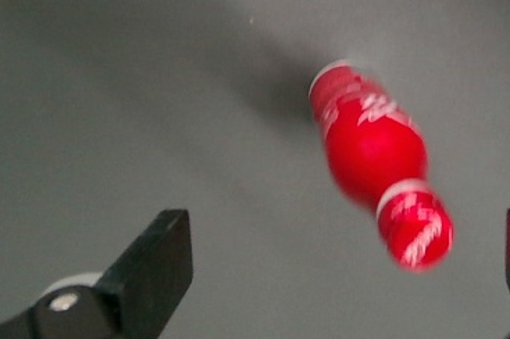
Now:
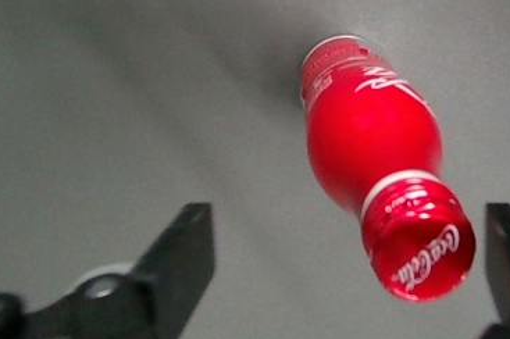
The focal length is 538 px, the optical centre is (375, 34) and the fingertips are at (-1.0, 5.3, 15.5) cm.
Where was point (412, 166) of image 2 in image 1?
[407, 176]
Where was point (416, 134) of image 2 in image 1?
[407, 153]
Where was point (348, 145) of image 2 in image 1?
[359, 164]
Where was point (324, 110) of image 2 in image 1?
[336, 140]
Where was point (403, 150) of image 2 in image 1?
[400, 166]
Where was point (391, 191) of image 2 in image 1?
[395, 201]
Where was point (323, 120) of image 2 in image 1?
[336, 147]
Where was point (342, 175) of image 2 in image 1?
[358, 188]
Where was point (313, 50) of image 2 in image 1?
[316, 79]
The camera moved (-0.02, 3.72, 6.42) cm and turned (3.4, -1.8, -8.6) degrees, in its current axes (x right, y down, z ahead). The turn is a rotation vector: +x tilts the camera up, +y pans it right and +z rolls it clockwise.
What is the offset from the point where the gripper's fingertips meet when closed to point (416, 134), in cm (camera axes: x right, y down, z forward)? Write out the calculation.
Match in image 1: (407, 153)
Lens distortion: small
With the camera's turn undone = (407, 153) rotated by (-3.4, 1.8, 8.6) degrees = (404, 192)
Shift in y = 192 - 134 = 58 px
Pixels from centre = 192 - 34 = 158 px
Depth = (focal length * move down - pixels from centre * move ahead) / shift = (538 * 3.72 - 158 * 6.42) / 58 = (2001.36 - 1014.36) / 58 = 987 / 58 = 17.0 cm
Right of the camera = (x - centre x) * depth / focal length = (416 - 375) * 17.0 / 538 = 1.3 cm
Down from the camera = (y - centre y) * depth / focal length = (134 - 34) * 17.0 / 538 = 3.2 cm
From the fingertips = (right, down, depth) - fingertips = (1.3, 3.2, 17.0) - (-1.0, 5.3, 15.5) = (2.3, -2.1, 1.5) cm
Would the fingertips close on that exact spot? no
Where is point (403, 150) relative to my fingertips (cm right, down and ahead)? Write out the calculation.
Match in image 1: (400, 166)
Lens distortion: small
With the camera's turn undone = (400, 166) rotated by (-3.4, 1.8, 8.6) degrees = (395, 204)
Shift in y = 204 - 150 = 54 px
Pixels from centre = 204 - 34 = 170 px
Depth = (focal length * move down - pixels from centre * move ahead) / shift = (538 * 3.72 - 170 * 6.42) / 54 = (2001.36 - 1091.4) / 54 = 909.96 / 54 = 16.9 cm
Right of the camera = (x - centre x) * depth / focal length = (403 - 375) * 16.9 / 538 = 0.9 cm
Down from the camera = (y - centre y) * depth / focal length = (150 - 34) * 16.9 / 538 = 3.6 cm
From the fingertips = (right, down, depth) - fingertips = (0.9, 3.6, 16.9) - (-1.0, 5.3, 15.5) = (1.9, -1.7, 1.4) cm
Would the fingertips close on that exact spot? no
